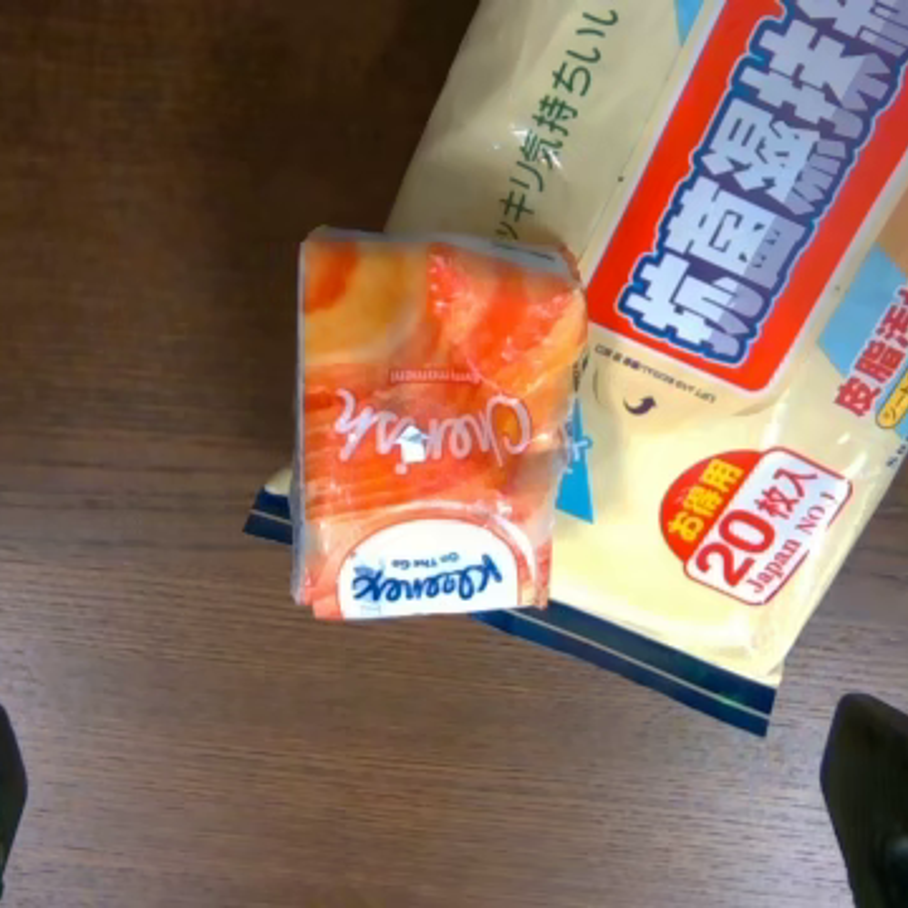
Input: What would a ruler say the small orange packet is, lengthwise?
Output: approximately 0.072 m
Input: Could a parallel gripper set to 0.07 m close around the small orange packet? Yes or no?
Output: yes
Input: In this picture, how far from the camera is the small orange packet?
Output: approximately 0.148 m
